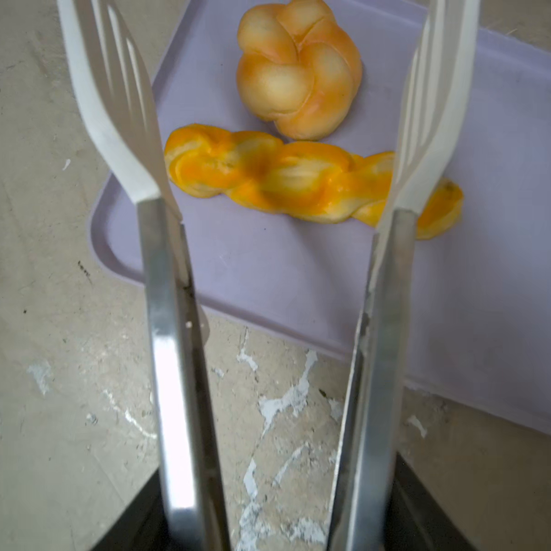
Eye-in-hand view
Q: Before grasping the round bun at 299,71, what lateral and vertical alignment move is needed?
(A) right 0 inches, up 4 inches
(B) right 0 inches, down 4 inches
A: (A) right 0 inches, up 4 inches
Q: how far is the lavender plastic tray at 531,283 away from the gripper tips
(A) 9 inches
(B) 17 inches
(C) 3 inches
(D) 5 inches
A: (A) 9 inches
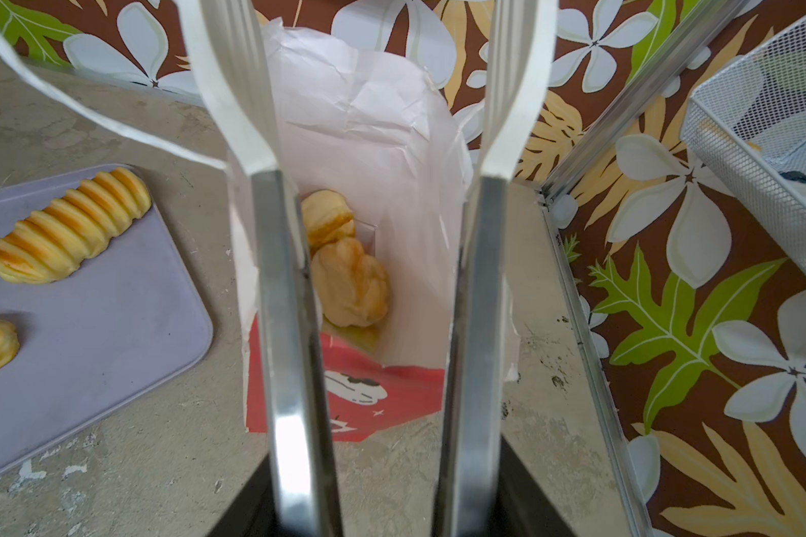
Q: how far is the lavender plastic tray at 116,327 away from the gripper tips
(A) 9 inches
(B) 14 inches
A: (B) 14 inches
